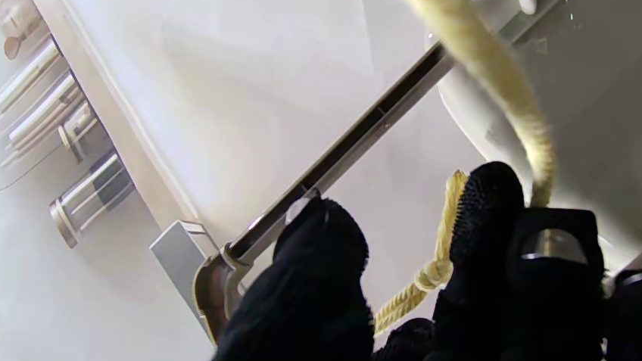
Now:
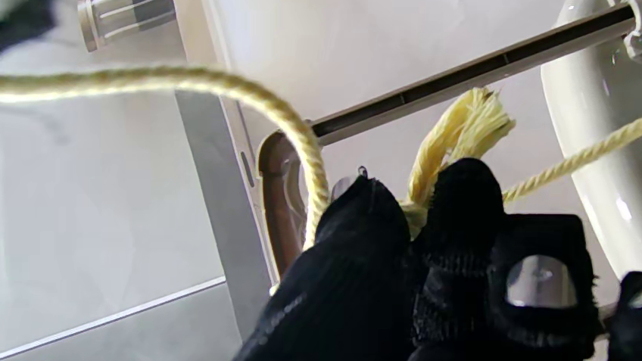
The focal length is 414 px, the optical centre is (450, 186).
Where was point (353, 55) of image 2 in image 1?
[302, 154]
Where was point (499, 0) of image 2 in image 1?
[415, 49]
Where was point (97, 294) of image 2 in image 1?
out of view
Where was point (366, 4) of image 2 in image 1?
[297, 104]
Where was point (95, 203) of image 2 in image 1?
out of view
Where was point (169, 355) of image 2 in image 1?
out of view
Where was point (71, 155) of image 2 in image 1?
[83, 351]
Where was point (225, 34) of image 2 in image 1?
[182, 184]
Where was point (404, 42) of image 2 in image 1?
[344, 123]
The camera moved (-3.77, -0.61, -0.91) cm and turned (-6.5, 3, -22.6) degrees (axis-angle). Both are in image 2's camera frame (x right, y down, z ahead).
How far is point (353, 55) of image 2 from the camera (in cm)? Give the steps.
In image 1: (302, 154)
Lens distortion: small
Corrected for the turn = (302, 154) rotated by (6.5, -3, 22.6) degrees = (308, 45)
Disparity in x = 308 - 353 = -45 px
Pixels from centre = 308 - 450 = -142 px
Depth = (focal length · move right - pixels from centre · move ahead) / disparity = (414 · (-3.77) - (-142) · (-0.91)) / (-45) = (-1560.78 - 129.22) / (-45) = -1690 / (-45) = 37.6 cm
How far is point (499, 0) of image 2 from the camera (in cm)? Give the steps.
In image 1: (415, 49)
Lens distortion: small
Corrected for the turn = (415, 49) rotated by (6.5, -3, 22.6) degrees = (459, -12)
Disparity in x = 459 - 499 = -40 px
Pixels from centre = 459 - 450 = 9 px
Depth = (focal length · move right - pixels from centre · move ahead) / disparity = (414 · (-3.77) - 9 · (-0.91)) / (-40) = (-1560.78 - (-8.19)) / (-40) = -1552.59 / (-40) = 38.8 cm
